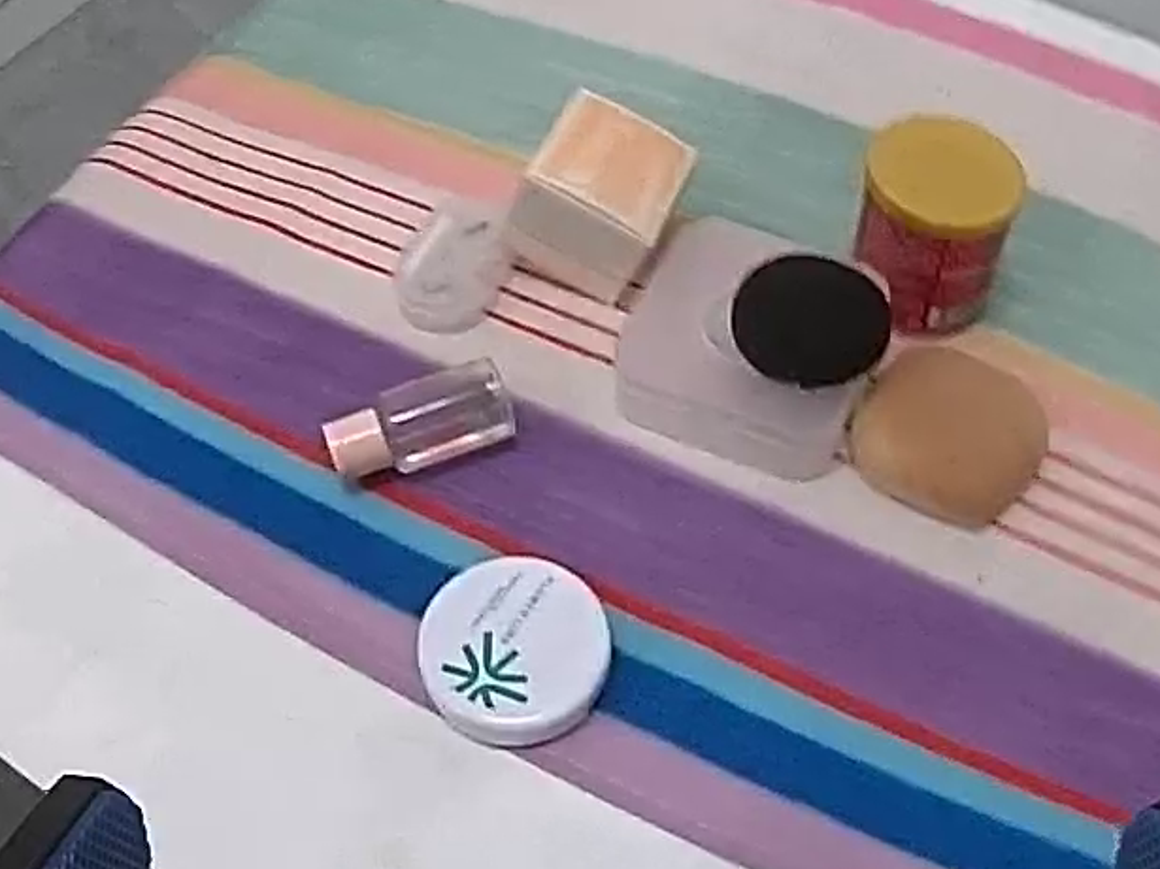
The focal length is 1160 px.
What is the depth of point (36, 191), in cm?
112.5
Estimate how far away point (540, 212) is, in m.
0.394
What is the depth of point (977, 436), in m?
0.371
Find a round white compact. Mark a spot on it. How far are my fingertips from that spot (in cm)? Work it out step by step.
Where the fingertips would meet: at (634, 780), depth ≈ 12.9 cm
Round white compact: at (508, 638), depth ≈ 33.3 cm
Forward = object depth - fingertip depth = 33.3 - 12.9 = 20.4 cm
Right of the fingertips ≈ -3.5 cm
Down from the fingertips ≈ 1.5 cm
Straight-line distance = sqrt(forward^2 + right^2 + down^2) = sqrt(20.4^2 + (-3.5)^2 + 1.5^2) = 20.8 cm
